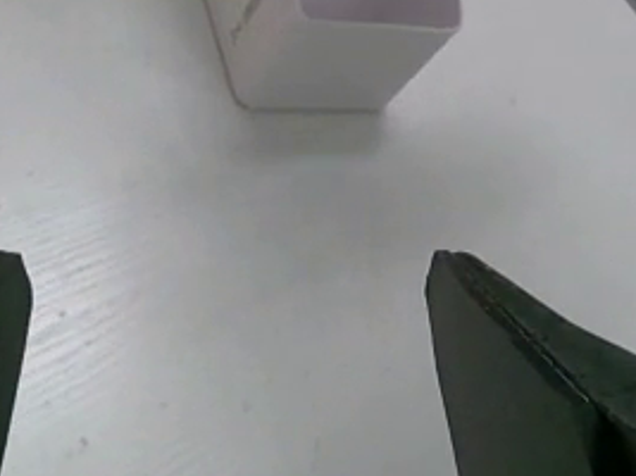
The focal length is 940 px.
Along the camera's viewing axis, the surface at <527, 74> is 57.5 cm out.
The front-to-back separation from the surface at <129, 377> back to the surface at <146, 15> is 9.2 cm.
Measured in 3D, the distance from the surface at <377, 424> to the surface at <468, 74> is 23.4 cm.
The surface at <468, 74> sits 54.9 cm from the camera.
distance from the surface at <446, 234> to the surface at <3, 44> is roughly 23.4 cm
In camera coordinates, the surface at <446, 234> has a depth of 47.9 cm.
